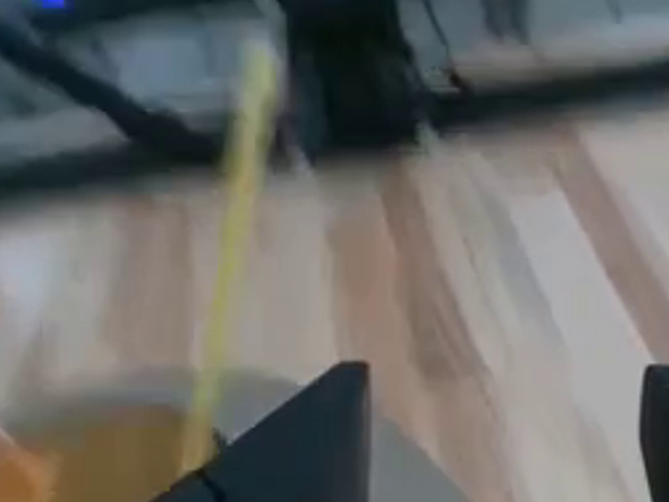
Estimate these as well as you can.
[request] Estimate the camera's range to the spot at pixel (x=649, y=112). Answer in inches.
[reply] around 27.5 inches
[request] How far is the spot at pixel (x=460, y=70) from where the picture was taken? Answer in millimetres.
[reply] around 790 millimetres
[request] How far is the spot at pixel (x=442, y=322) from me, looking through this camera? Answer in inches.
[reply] around 20.4 inches
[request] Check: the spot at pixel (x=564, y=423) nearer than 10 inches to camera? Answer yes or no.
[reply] no
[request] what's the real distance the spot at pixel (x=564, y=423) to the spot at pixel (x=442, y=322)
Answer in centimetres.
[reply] around 10.9 centimetres
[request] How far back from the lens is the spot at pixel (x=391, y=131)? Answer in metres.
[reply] around 0.708 metres
